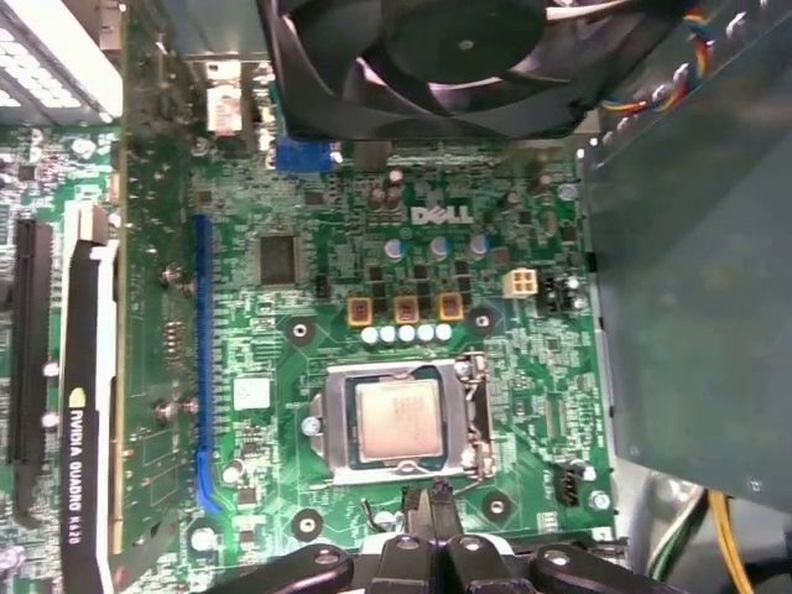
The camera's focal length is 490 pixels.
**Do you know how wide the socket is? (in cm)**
roughly 4.6 centimetres

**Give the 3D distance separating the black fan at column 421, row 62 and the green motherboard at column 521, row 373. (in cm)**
My estimate is 13.2 centimetres.

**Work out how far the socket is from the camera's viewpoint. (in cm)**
Approximately 19.2 centimetres.

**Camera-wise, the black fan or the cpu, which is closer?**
Pretty sure it's the black fan.

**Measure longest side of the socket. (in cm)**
close to 7.5 centimetres

